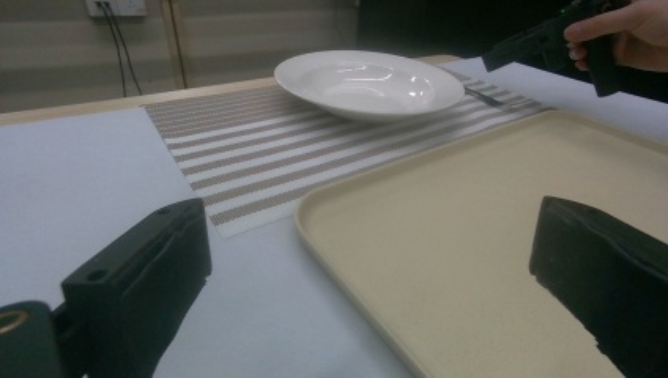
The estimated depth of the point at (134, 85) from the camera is 130.3 centimetres.
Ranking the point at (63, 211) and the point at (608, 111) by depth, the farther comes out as the point at (608, 111).
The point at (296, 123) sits 35.2 centimetres from the camera.
